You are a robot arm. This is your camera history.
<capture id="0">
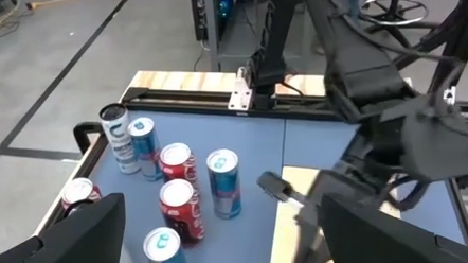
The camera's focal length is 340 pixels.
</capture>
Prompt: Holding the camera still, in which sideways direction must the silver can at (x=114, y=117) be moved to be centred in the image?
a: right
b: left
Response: a: right

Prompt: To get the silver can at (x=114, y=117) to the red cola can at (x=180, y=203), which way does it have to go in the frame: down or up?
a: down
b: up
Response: a: down

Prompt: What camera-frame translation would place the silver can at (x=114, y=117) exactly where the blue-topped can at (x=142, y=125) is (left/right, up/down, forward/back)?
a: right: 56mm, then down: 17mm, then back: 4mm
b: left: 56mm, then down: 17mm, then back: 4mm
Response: a: right: 56mm, then down: 17mm, then back: 4mm

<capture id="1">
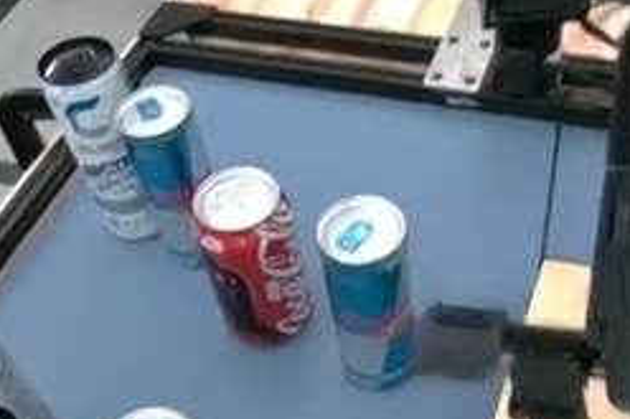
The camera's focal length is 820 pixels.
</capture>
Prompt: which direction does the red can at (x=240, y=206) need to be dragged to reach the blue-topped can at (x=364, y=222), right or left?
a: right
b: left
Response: a: right

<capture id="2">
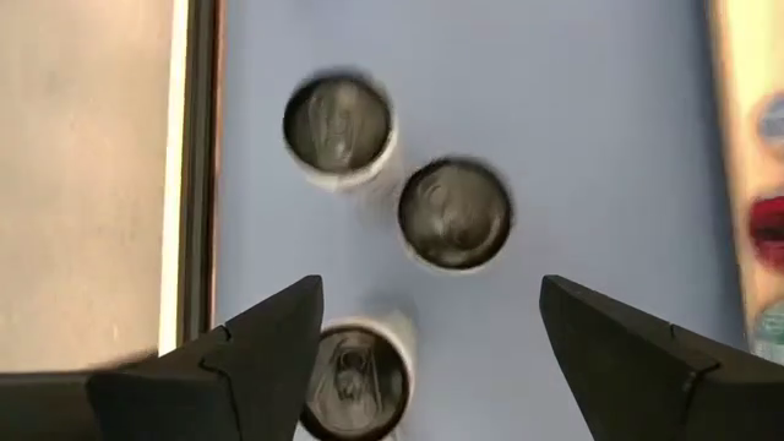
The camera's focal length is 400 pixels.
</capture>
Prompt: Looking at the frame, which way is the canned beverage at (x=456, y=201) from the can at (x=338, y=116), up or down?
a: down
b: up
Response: a: down

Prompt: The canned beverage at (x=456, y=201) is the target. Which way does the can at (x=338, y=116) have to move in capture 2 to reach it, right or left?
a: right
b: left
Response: a: right

